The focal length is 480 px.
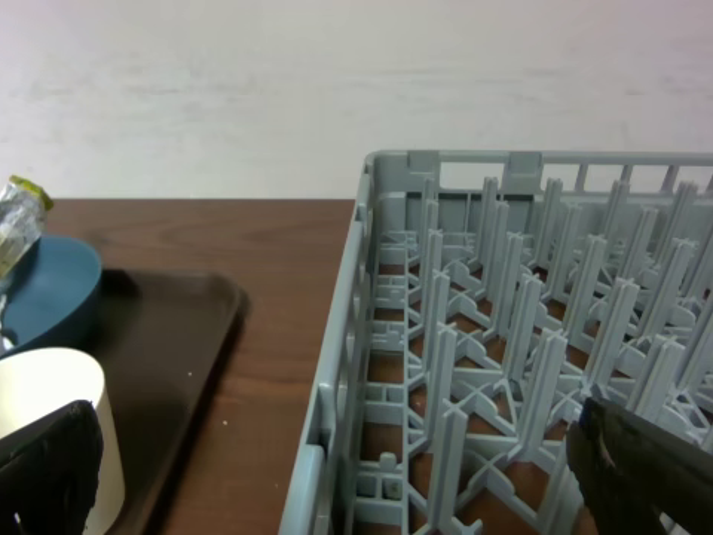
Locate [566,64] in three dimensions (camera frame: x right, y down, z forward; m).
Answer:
(0.218, -0.211, 0.510)

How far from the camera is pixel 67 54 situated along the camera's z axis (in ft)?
1.74

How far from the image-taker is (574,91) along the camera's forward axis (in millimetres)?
522

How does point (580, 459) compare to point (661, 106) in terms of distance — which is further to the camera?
point (661, 106)

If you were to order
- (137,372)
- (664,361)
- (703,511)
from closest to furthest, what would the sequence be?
(703,511) → (664,361) → (137,372)

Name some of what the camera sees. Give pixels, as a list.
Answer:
- rack wall [348,370]
- cream cup [21,416]

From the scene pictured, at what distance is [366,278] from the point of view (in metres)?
0.34

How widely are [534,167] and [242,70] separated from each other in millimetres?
327

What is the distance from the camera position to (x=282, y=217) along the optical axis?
1.853 ft

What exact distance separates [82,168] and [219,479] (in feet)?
1.63

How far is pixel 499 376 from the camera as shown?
320 mm

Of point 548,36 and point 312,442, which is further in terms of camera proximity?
point 548,36

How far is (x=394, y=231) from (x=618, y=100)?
0.29 m

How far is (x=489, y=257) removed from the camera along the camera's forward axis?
421mm

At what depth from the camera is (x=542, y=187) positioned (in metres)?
0.46

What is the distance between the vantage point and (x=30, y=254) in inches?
16.47

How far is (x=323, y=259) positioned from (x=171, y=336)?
0.552ft

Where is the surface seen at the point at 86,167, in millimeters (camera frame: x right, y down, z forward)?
(-348, -129, 599)
